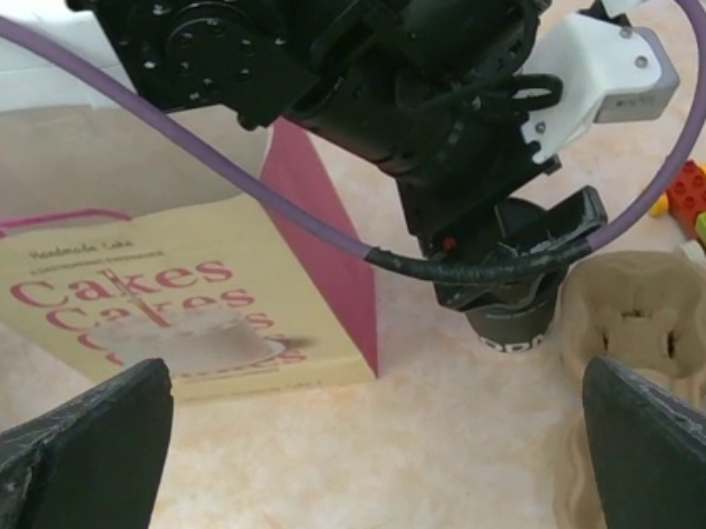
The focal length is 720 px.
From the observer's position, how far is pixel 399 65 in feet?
0.99

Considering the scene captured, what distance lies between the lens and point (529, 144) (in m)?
0.35

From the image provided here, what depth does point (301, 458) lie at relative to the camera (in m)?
0.57

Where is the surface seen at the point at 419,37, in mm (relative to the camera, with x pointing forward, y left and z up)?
(285, -27, 90)

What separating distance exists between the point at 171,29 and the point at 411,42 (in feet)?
0.30

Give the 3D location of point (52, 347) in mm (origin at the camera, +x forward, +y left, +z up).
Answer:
(504, 204, -57)

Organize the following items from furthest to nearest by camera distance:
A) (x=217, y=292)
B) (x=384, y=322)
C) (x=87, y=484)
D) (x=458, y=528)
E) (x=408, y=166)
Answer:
(x=384, y=322) > (x=458, y=528) > (x=217, y=292) > (x=408, y=166) > (x=87, y=484)

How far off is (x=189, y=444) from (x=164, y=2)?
0.42 meters

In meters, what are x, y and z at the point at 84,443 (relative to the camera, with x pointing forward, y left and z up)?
(0.106, 0.038, -0.026)

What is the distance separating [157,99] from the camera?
28.9cm

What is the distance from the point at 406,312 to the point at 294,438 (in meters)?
0.14

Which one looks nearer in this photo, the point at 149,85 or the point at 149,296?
the point at 149,85

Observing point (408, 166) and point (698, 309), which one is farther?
point (698, 309)

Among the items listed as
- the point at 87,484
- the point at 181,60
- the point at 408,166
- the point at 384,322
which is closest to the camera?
the point at 87,484

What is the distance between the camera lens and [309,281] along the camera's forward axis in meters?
0.44

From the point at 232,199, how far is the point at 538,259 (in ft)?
0.51

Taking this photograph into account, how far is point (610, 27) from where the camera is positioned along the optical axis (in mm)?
331

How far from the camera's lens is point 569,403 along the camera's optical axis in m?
0.54

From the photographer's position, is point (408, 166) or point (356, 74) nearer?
point (356, 74)

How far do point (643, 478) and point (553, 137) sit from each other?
0.846ft

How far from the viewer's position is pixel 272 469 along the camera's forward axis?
0.57 meters

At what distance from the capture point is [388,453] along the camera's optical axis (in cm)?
55.2
